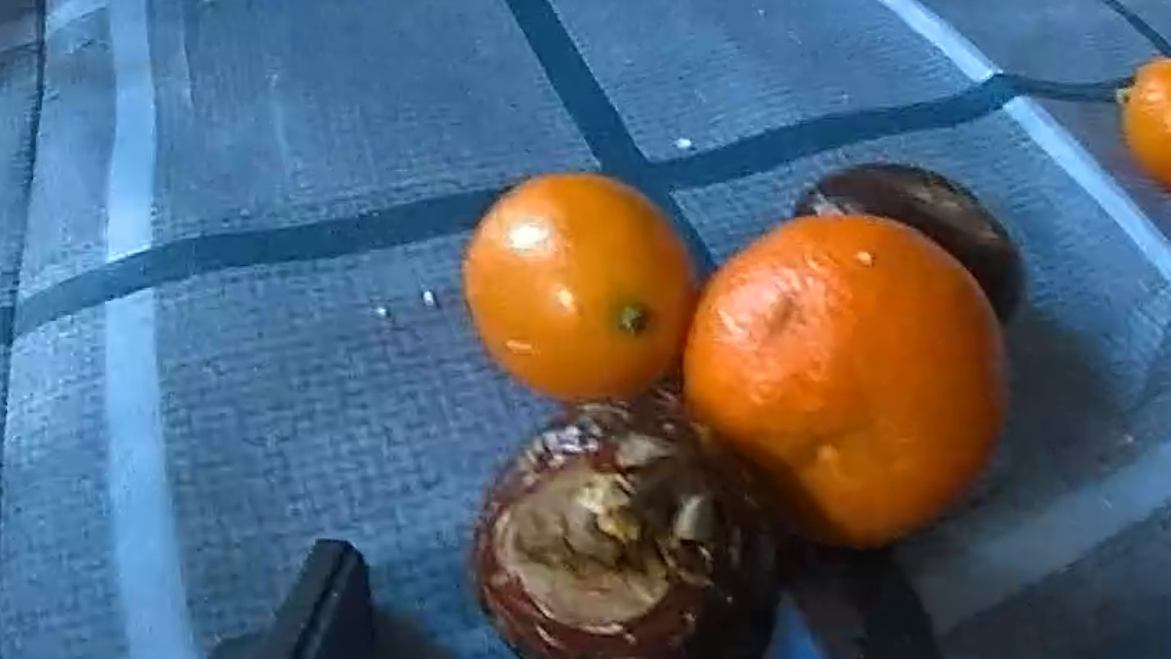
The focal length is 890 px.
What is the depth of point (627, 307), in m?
0.121
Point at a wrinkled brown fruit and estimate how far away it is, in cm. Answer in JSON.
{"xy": [617, 547], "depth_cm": 9.8}
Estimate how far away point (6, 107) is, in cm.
19.6
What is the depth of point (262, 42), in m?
0.204
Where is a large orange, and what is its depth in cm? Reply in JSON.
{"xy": [842, 346], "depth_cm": 10.6}
